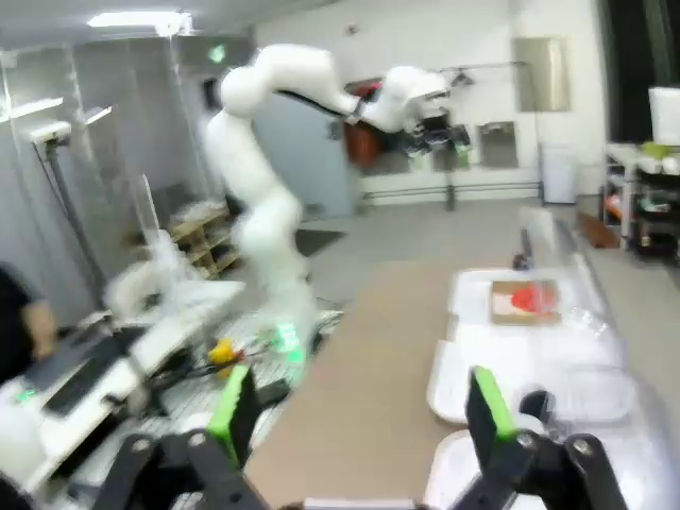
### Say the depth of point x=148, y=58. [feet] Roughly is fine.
Point x=148, y=58 sits about 10 ft away.

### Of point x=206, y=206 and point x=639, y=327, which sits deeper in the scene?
Looks like point x=206, y=206.

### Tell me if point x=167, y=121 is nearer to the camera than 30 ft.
Yes

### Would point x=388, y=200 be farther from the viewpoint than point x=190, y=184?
Yes

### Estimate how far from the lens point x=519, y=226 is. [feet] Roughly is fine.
11 ft, roughly.

